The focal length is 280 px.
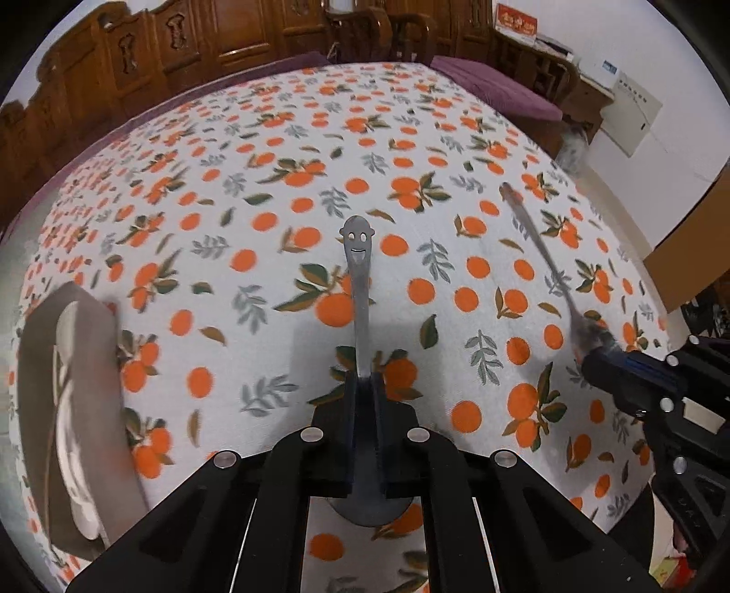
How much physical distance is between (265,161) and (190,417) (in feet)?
0.811

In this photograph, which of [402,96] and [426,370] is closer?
[426,370]

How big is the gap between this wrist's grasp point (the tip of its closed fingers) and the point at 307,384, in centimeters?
4.8

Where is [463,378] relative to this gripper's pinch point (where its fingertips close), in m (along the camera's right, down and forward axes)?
(0.064, 0.009, 0.038)

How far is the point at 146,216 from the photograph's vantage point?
0.721ft

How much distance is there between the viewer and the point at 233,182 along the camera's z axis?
0.236 m

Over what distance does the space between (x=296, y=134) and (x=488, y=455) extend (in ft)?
1.180

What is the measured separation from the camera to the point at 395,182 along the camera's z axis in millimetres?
240

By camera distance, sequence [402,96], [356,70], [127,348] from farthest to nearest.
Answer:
[356,70] → [402,96] → [127,348]

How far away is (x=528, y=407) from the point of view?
6.30 inches

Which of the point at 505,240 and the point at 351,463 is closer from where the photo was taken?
the point at 351,463

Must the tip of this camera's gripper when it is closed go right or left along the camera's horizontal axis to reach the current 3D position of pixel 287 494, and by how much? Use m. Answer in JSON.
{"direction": "left", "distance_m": 0.018}

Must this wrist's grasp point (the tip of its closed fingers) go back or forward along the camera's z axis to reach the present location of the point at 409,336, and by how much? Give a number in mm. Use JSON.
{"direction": "forward", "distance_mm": 48}

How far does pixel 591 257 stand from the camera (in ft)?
0.729

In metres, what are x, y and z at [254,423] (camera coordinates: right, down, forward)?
(-0.066, 0.068, 0.151)

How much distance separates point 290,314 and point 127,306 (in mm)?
154

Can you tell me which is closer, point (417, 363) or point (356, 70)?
point (417, 363)

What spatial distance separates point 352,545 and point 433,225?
23.9 centimetres

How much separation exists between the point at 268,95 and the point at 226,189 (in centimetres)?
25.1

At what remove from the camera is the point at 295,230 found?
0.211 meters

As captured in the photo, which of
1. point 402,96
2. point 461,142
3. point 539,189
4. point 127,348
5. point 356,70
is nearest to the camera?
point 127,348

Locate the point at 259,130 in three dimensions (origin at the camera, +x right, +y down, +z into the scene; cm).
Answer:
(-13.2, -22.6, 28.1)

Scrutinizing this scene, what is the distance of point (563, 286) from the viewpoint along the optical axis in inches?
7.98

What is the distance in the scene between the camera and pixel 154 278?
0.189 meters

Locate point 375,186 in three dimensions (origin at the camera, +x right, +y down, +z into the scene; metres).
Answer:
(0.010, -0.112, 0.236)

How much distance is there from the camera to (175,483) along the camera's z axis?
12.7cm

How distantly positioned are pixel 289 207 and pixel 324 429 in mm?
194
